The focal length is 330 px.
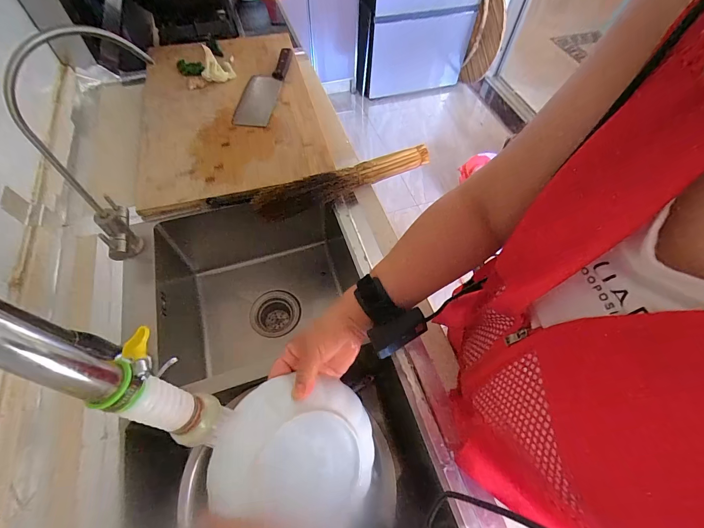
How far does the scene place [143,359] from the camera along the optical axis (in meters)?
0.216

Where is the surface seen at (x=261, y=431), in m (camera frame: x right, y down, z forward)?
(-0.094, 0.175, 0.346)

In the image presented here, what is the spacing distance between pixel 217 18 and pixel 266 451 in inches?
50.15

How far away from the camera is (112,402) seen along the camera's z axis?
0.656 feet

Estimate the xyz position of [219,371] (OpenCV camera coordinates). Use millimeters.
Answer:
(-248, 202, 620)

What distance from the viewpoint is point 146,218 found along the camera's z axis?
0.627 m

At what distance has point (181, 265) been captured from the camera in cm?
70.2

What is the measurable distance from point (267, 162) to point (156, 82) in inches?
16.48

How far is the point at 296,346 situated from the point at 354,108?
7.444ft

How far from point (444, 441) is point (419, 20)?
2.412 meters

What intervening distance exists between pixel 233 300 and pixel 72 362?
59.4 cm

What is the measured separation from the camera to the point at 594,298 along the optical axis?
0.227 metres

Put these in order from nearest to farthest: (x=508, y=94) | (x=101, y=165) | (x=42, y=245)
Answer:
(x=42, y=245) < (x=101, y=165) < (x=508, y=94)

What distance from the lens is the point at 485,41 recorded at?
202.7cm

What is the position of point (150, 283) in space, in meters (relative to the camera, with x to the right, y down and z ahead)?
(-0.385, 0.037, 0.629)

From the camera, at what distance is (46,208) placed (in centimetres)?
60.2

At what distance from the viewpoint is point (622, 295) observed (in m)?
0.206

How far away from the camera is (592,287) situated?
228 mm

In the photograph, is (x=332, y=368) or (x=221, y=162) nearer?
(x=332, y=368)

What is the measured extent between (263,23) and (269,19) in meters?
0.041

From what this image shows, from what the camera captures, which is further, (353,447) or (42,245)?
(42,245)

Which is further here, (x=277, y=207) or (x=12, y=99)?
(x=277, y=207)

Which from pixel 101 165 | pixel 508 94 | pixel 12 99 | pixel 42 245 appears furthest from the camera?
pixel 508 94
